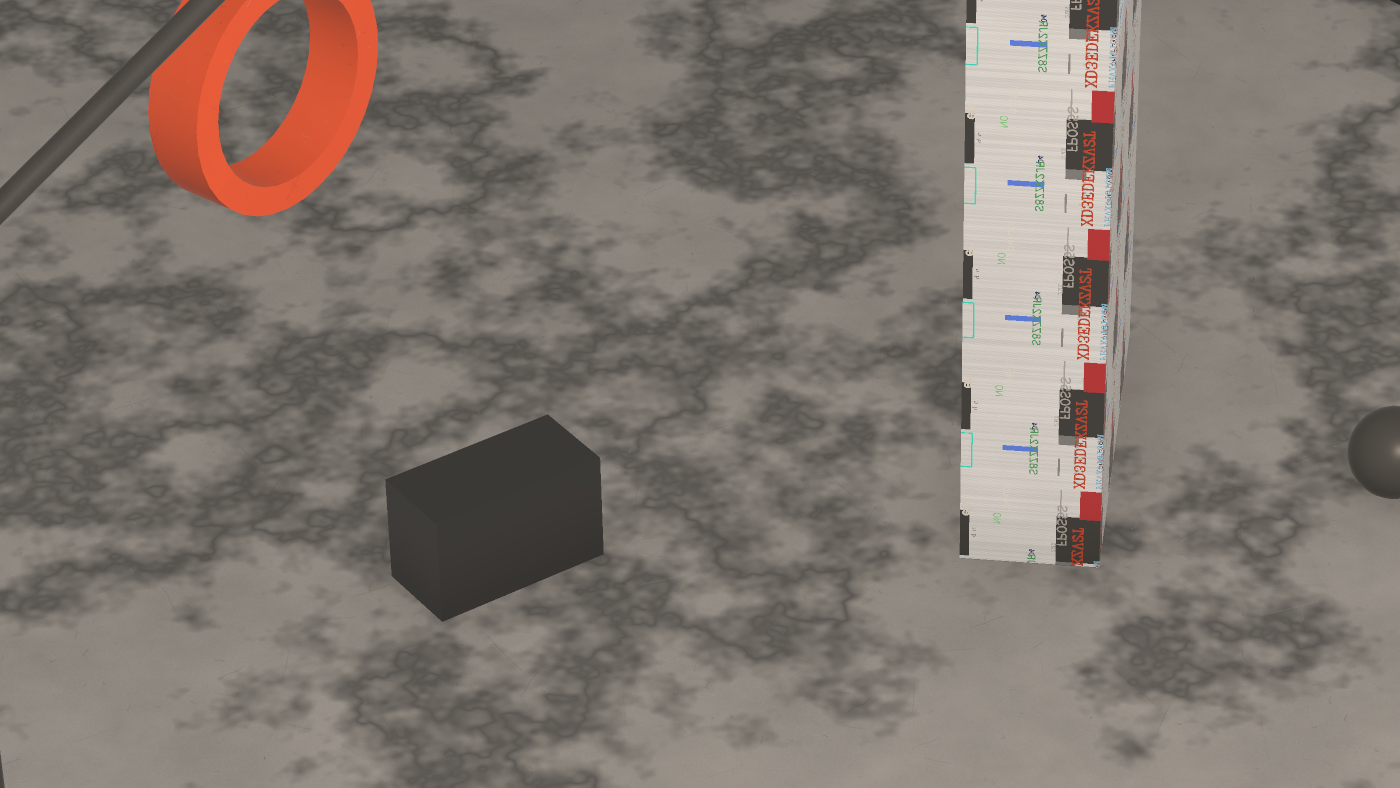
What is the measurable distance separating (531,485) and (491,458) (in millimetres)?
26

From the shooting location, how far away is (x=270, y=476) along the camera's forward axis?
2.133 m

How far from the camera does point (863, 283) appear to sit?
2.251 meters

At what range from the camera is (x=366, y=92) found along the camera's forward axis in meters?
1.842

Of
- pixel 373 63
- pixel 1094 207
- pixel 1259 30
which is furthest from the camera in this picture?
pixel 1259 30

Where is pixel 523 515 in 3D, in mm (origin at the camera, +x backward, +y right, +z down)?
(-2042, -73, 50)

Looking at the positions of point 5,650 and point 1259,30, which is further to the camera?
point 1259,30

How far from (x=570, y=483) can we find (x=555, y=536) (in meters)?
0.025

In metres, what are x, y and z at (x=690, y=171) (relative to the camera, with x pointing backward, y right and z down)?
(-2.335, -0.005, -0.106)

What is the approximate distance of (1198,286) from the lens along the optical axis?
224.3 cm

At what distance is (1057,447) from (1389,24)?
19.43 inches

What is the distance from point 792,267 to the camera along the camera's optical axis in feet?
7.426

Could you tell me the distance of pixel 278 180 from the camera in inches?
71.73

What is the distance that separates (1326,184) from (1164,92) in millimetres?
111

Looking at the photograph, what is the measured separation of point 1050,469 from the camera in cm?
204.0

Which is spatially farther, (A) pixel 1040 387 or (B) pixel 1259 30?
(B) pixel 1259 30

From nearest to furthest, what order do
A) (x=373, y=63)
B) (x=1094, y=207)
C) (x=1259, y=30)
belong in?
(x=373, y=63)
(x=1094, y=207)
(x=1259, y=30)

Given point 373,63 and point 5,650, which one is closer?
point 373,63

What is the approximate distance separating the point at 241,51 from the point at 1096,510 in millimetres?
595

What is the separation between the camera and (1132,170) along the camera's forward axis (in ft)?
6.998

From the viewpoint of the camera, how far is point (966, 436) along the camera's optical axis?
6.681 ft

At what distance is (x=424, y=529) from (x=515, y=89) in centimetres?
42.8

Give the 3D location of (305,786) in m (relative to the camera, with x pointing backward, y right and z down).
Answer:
(-1.954, -0.157, 0.156)
